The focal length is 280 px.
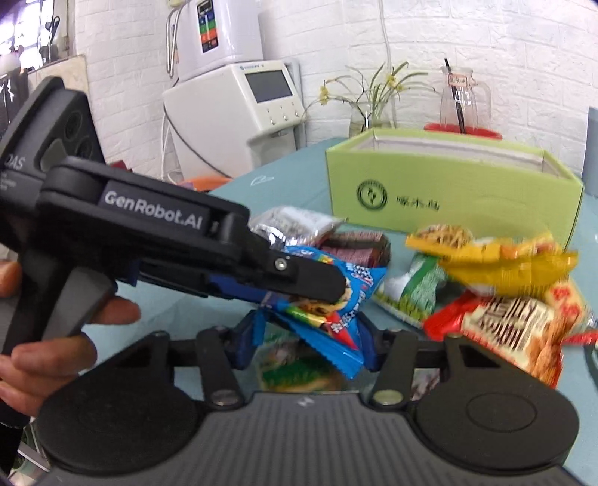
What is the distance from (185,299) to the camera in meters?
0.253

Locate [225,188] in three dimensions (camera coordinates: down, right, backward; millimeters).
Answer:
(-120, -165, -521)

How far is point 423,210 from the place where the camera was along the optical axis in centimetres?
27.1

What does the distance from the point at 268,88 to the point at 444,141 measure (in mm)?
550

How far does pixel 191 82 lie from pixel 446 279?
877mm

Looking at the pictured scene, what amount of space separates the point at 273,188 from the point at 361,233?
0.266 meters

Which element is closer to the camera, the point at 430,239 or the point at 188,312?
the point at 430,239

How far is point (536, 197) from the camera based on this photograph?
19.4 cm

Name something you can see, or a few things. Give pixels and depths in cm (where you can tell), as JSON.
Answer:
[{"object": "red packet", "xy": [497, 329], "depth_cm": 13.7}, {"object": "red tray", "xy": [488, 133]}, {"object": "white appliance", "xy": [239, 112], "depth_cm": 66.9}]

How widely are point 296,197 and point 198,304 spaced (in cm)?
23.8

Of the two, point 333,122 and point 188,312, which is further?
point 333,122

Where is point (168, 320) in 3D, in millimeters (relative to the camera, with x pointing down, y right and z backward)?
(67, -132, -230)

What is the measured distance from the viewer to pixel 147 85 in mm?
793

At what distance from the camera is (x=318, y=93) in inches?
30.28

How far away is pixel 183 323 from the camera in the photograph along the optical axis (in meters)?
0.225

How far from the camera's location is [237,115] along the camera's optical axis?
681mm

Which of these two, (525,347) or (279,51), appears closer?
(525,347)

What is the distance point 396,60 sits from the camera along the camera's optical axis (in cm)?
59.1
